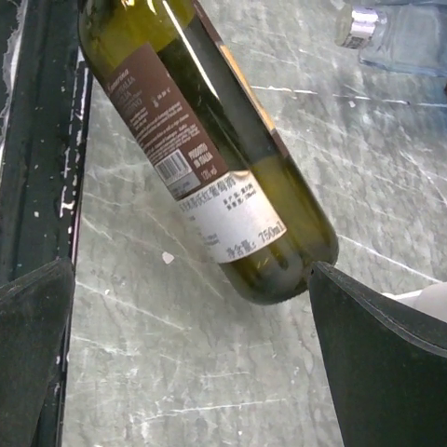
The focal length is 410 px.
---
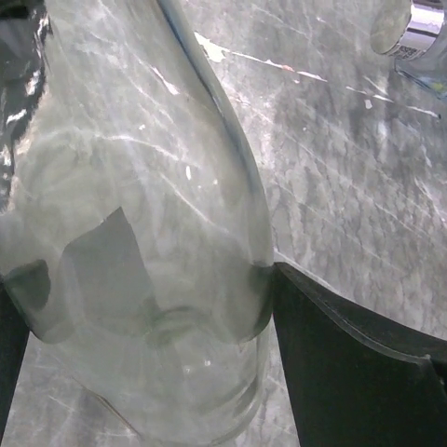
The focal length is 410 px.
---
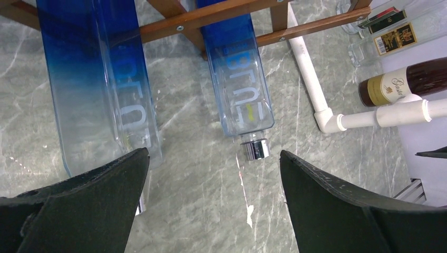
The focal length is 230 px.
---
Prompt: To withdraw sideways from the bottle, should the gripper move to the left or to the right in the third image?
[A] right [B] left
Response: [B]

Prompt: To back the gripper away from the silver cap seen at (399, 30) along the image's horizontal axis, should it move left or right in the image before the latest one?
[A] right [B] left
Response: [B]

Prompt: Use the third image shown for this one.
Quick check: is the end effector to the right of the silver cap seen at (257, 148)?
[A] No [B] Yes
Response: [A]

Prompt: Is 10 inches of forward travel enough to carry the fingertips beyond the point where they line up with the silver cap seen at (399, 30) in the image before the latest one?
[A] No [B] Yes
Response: [B]

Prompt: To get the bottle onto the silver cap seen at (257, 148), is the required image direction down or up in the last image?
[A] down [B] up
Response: [A]

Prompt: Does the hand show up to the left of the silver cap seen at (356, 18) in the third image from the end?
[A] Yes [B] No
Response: [A]

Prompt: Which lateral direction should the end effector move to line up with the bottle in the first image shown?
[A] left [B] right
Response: [A]

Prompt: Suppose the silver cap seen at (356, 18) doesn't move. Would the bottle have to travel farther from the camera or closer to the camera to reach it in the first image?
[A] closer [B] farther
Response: [B]

